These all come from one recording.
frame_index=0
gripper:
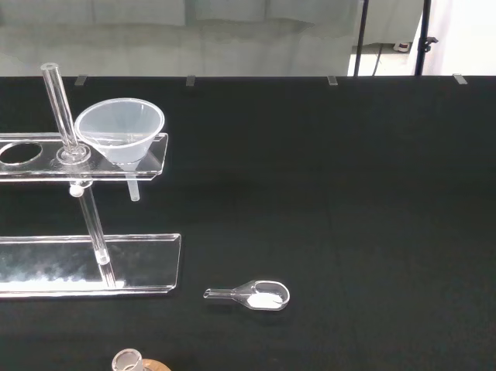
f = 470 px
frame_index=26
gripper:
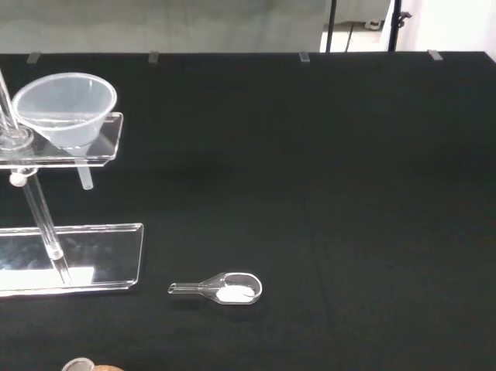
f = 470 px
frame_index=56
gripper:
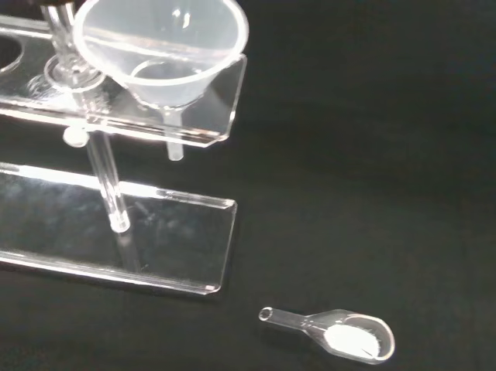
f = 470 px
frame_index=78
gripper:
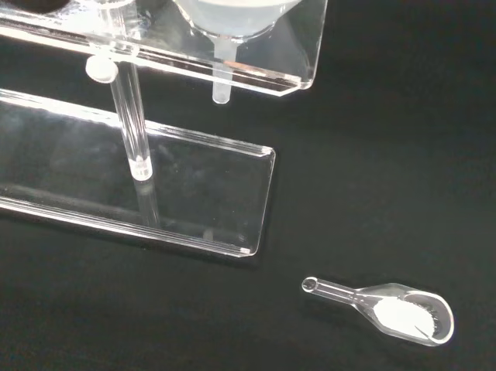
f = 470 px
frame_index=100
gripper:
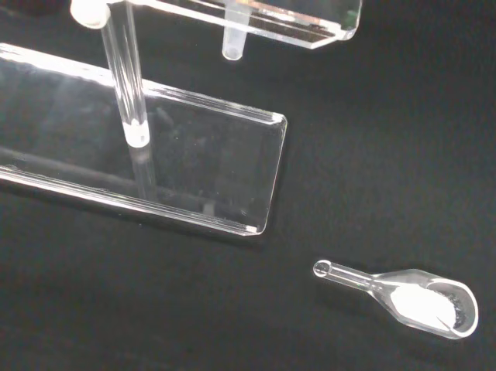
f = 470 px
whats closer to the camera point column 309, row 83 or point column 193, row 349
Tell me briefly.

I'd say point column 193, row 349.

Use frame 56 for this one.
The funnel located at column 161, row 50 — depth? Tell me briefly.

It's about 11.3 in away.

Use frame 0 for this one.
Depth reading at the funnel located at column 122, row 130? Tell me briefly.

Its depth is about 20.8 in.

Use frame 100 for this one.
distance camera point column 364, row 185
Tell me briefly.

The depth is 13.4 in.

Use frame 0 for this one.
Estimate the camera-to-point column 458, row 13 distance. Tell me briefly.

Maybe 55.5 in.

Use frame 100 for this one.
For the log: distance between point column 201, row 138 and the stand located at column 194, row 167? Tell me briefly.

Best guess: 0.9 in.

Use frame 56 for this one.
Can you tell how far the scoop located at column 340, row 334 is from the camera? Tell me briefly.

14.9 in or so.

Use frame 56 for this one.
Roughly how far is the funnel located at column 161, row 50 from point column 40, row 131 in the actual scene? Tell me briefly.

Roughly 10.4 in in a straight line.

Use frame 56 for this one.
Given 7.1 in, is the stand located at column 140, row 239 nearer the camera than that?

No.

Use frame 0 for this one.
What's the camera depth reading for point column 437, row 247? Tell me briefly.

It's 26.3 in away.

